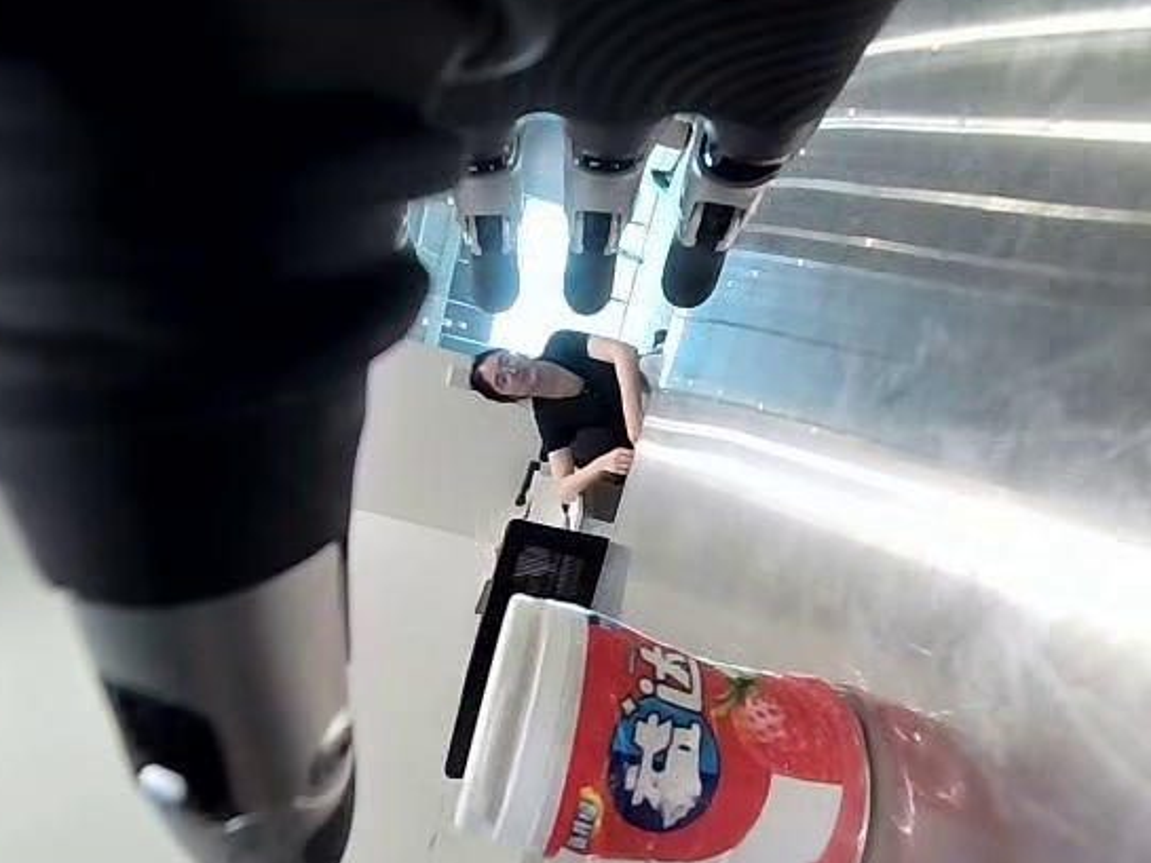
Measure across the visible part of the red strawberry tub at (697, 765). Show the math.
Real span ≈ 9.4 cm
Opposite edges: (480, 711), (867, 808)
Span in pixels = √((867 − 480)² + (808 − 711)²) = 399 px
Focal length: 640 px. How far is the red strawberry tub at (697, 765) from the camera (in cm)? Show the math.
Distance = focal length × real span ÷ span in pixels = 640 × 9.4 ÷ 399 = 15.1 cm
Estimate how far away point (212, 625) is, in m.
0.06
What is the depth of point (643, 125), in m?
0.10
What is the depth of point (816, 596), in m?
0.24
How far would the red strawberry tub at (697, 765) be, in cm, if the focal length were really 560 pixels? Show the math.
Distance = focal length × real span ÷ span in pixels = 560 × 9.4 ÷ 399 = 13.2 cm
